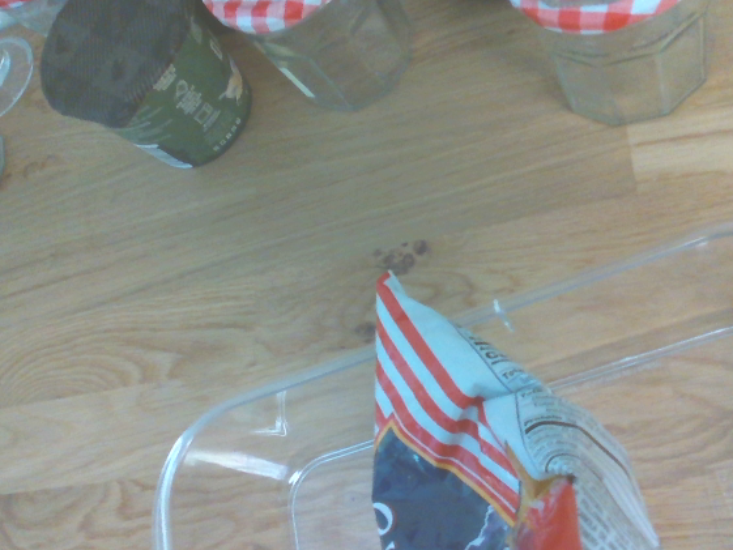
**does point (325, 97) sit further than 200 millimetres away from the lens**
Yes.

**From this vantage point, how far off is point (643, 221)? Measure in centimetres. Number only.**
35.0

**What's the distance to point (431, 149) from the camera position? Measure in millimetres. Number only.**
405

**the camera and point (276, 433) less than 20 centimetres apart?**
No.

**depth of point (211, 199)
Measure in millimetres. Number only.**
454

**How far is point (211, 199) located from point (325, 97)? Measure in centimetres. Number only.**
9.1

